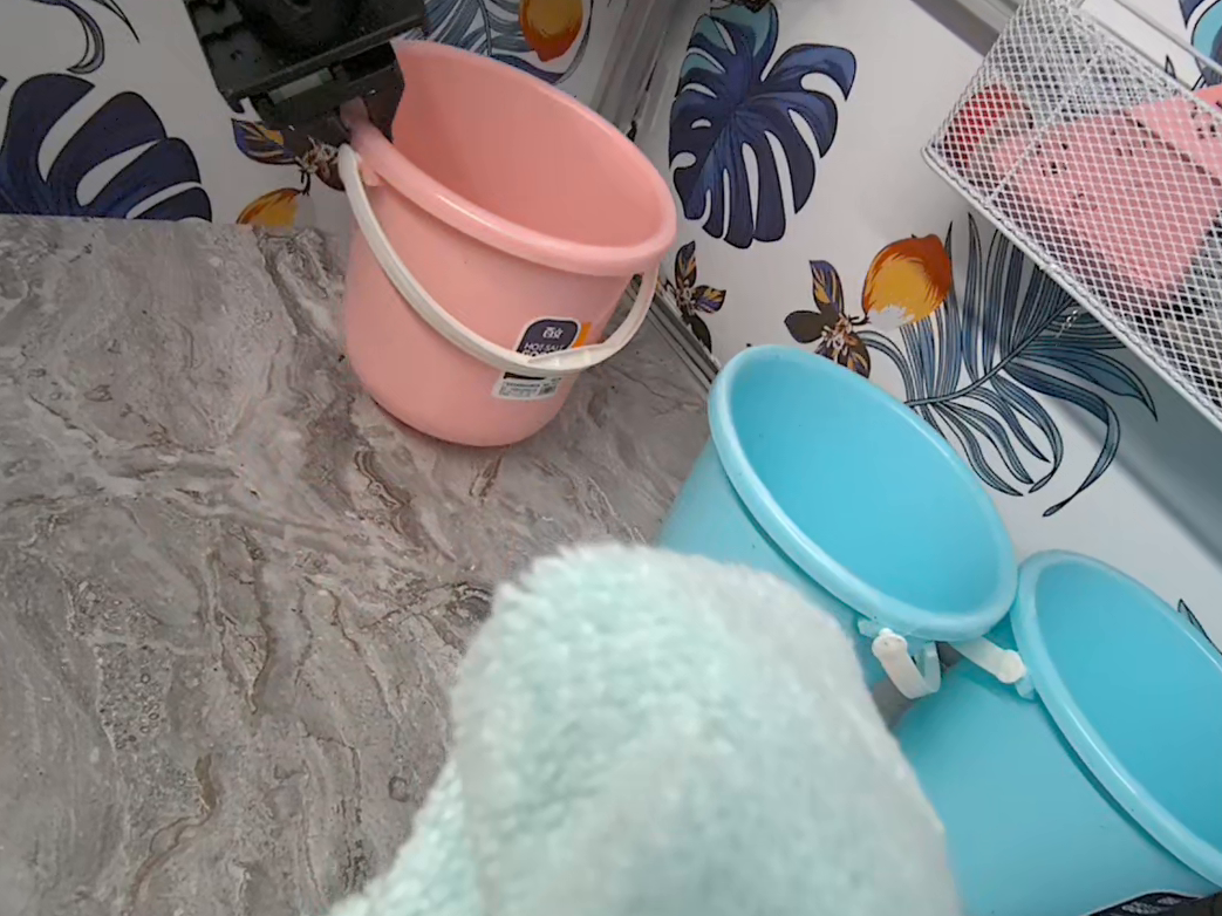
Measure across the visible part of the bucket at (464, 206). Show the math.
Real size ≈ 26.4 cm
Edges: (392, 415), (568, 96)
Apparent size = sqrt((568 - 392)^2 + (415 - 96)^2) = 364 px
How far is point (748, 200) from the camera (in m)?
0.814
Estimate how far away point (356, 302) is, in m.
0.524
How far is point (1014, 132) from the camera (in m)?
0.502
